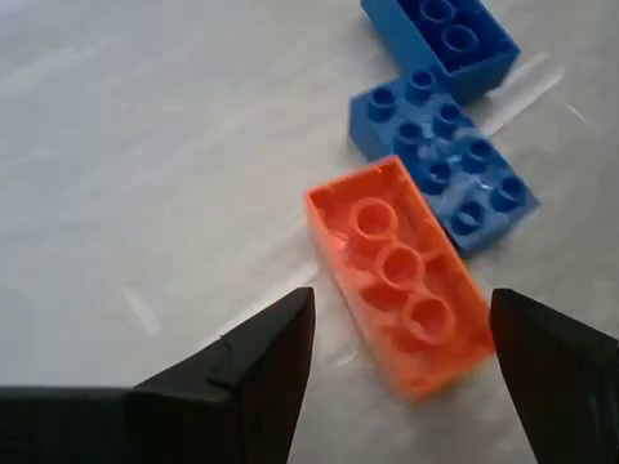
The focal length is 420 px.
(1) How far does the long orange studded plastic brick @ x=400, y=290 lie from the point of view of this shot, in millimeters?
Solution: 110 millimetres
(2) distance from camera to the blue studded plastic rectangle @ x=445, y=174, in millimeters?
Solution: 129 millimetres
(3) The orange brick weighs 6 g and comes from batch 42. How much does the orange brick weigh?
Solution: 6 g
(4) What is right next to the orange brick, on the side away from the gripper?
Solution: a blue brick
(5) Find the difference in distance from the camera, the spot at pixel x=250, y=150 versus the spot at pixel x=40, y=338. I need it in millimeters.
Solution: 24 millimetres
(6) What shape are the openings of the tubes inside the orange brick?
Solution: round
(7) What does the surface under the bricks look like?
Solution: pale grey and slightly shiny
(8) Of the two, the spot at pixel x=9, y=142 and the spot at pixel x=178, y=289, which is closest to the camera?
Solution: the spot at pixel x=178, y=289
